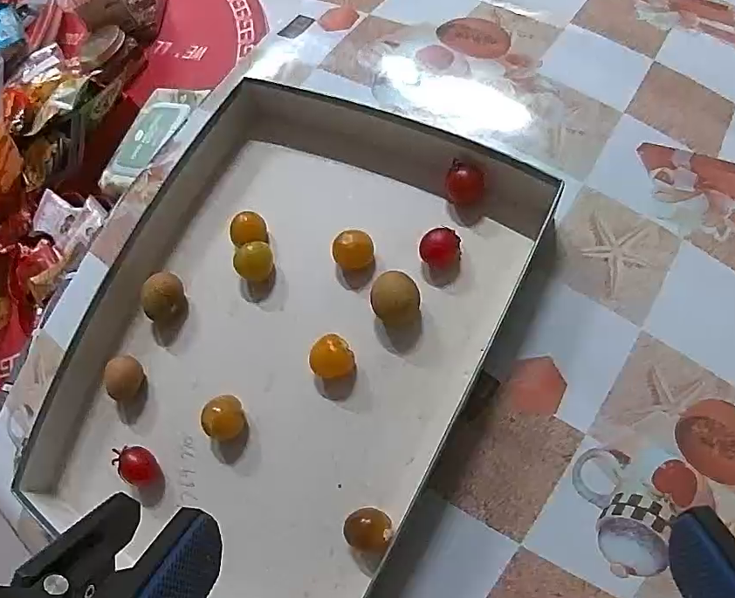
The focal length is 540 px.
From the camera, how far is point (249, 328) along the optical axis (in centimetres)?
28.9

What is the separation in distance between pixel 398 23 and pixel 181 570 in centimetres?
37.1

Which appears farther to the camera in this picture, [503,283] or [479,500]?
[503,283]

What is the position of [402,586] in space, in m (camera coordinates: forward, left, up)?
(0.235, -0.014, -0.139)

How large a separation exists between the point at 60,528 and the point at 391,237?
0.251 metres

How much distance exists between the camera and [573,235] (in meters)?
0.278

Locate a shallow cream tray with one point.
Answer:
(510, 306)

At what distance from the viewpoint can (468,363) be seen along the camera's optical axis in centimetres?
26.2

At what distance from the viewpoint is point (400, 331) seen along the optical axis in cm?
27.4

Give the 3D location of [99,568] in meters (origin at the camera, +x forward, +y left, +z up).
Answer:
(0.120, 0.076, -0.069)

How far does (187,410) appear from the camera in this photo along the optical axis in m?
0.279

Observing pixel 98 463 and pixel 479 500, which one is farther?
pixel 98 463

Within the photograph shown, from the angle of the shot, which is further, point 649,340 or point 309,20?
point 309,20

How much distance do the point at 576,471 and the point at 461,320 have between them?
0.096m

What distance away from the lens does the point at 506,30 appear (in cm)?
33.8

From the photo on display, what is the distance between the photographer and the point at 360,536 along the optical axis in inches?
8.91

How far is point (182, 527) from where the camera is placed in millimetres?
97

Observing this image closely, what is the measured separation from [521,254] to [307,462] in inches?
6.10
